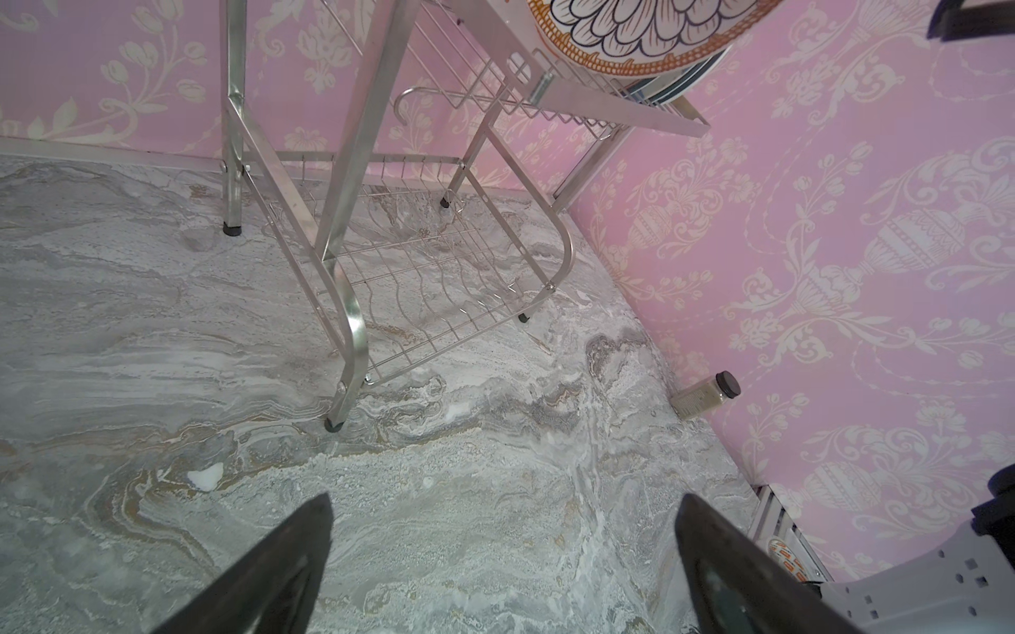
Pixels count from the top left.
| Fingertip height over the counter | 26.9 cm |
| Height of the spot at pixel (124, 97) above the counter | 4.4 cm |
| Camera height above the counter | 35.9 cm |
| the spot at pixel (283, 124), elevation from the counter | 4.4 cm |
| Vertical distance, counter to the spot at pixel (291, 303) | 0.0 cm |
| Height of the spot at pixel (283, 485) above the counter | 0.0 cm |
